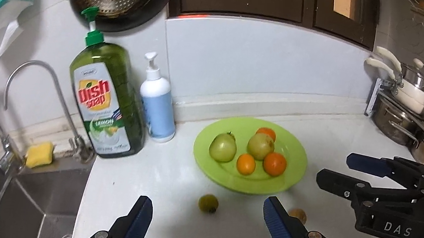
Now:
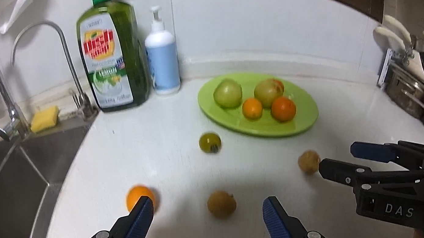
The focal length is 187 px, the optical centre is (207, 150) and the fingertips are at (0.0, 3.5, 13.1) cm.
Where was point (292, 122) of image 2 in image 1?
[283, 176]
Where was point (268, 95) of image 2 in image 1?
[261, 150]
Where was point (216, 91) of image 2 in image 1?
[211, 146]
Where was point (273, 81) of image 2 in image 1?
[266, 135]
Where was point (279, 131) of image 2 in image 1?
[270, 189]
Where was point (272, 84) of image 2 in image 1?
[265, 139]
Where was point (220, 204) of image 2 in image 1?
out of view
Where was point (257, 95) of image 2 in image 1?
[251, 151]
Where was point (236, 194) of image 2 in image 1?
out of view
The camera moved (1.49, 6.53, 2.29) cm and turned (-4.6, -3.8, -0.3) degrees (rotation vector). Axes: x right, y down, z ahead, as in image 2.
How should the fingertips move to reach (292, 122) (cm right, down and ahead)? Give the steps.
Match in image 1: (283, 176)
Lens distortion: too large to triangulate
Depth by eye ≈ 27.1 cm
Right of the camera ≈ 13.3 cm
Down from the camera ≈ -4.3 cm
From the fingertips = (right, down, depth) - fingertips = (13.3, -4.3, 27.1) - (0.0, 3.5, 13.1) = (13.3, -7.8, 14.0) cm
If I closed now, would that point be between the fingertips? no
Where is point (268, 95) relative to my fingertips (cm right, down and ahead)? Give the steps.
Match in image 1: (261, 150)
Lens distortion: too large to triangulate
Depth by eye ≈ 28.5 cm
Right of the camera ≈ 9.9 cm
Down from the camera ≈ -9.0 cm
From the fingertips = (right, down, depth) - fingertips = (9.9, -9.0, 28.5) - (0.0, 3.5, 13.1) = (9.9, -12.5, 15.4) cm
If I closed now, would that point be between the fingertips? no
